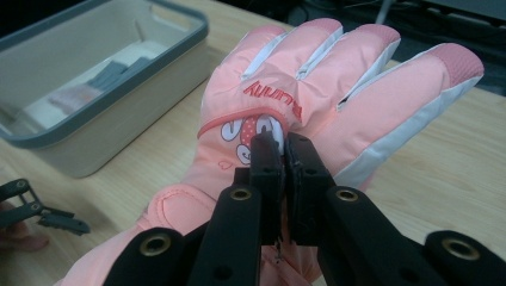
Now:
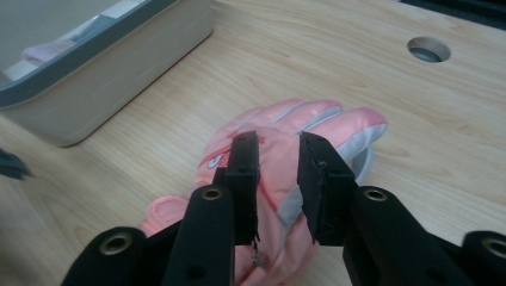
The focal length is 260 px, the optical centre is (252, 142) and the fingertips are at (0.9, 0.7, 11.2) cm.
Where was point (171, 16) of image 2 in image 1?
[175, 67]
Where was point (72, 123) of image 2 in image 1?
[88, 158]
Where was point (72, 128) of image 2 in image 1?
[87, 162]
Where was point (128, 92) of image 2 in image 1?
[135, 130]
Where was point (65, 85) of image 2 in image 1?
[86, 128]
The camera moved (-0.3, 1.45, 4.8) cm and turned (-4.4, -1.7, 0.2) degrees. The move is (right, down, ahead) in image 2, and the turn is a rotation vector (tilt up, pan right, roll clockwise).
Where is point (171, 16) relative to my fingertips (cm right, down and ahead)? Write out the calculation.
In image 1: (175, 67)
Lens distortion: small
Without the rotation = (175, 67) rotated by (4.4, 1.7, -0.2) degrees = (181, 46)
Shift in y = 46 − 16 = 30 px
Pixels from centre = 46 − 142 = -96 px
Depth = (focal length × move down − pixels from centre × move ahead) / shift = (260 × 1.45 − (-96) × 4.8) / 30 = (377 − (-460.8)) / 30 = 837.8 / 30 = 27.9 cm
Right of the camera ≈ -8.8 cm
Down from the camera ≈ -13.7 cm
Offset = (right, down, depth) − fingertips = (-8.8, -13.7, 27.9) − (0.9, 0.7, 11.2) = (-9.7, -14.4, 16.7) cm
Between the fingers? no
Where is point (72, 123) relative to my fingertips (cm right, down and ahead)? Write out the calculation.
In image 1: (88, 158)
Lens distortion: small
Without the rotation = (88, 158) rotated by (4.4, 1.7, -0.2) degrees = (99, 138)
Shift in x = 99 − 72 = 27 px
Pixels from centre = 99 − 252 = -153 px
Depth = (focal length × move right − pixels from centre × move ahead) / shift = (260 × (-0.3) − (-153) × 4.8) / 27 = (-78 − (-734.4)) / 27 = 656.4 / 27 = 24.3 cm
Right of the camera ≈ -17.0 cm
Down from the camera ≈ -1.8 cm
Offset = (right, down, depth) − fingertips = (-17.0, -1.8, 24.3) − (0.9, 0.7, 11.2) = (-17.9, -2.5, 13.1) cm
Between the fingers? no
